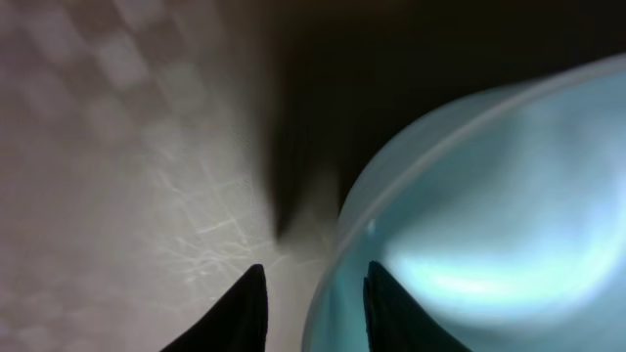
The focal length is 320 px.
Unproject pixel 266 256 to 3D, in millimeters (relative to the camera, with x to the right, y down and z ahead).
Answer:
(-16, 30, 115)

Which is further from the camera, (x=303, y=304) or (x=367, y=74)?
(x=303, y=304)

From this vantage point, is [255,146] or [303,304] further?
[303,304]

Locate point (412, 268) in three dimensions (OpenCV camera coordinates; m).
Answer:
(0.036, 0.033, 0.113)

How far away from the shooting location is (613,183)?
10.4cm

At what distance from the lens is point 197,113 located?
97 mm

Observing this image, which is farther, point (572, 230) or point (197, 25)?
point (572, 230)

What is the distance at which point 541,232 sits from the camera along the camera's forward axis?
0.361ft

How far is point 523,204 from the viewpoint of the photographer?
4.19 inches

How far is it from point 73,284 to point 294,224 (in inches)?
3.43

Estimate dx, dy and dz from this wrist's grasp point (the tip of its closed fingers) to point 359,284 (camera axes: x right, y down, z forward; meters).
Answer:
(0.018, 0.004, 0.018)

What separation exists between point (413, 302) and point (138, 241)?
9.3cm

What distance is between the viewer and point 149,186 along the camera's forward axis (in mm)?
105

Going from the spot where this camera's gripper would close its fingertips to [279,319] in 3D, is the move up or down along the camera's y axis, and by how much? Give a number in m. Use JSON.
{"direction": "down", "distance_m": 0.022}

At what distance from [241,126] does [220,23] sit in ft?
0.096

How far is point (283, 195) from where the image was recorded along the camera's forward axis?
0.107 meters

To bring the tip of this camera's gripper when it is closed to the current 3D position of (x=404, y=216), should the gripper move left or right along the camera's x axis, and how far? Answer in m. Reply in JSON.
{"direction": "right", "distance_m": 0.032}

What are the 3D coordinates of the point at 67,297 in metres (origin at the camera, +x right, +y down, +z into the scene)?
(-0.092, 0.047, 0.120)

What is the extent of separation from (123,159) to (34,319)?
8.1 centimetres

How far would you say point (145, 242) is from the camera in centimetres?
11.2

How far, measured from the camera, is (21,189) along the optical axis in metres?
0.105

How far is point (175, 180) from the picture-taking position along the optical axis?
104mm

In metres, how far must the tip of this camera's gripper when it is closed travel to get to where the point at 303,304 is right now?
0.032

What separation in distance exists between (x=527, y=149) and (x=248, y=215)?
93 mm

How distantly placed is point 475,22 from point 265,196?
3.21 inches
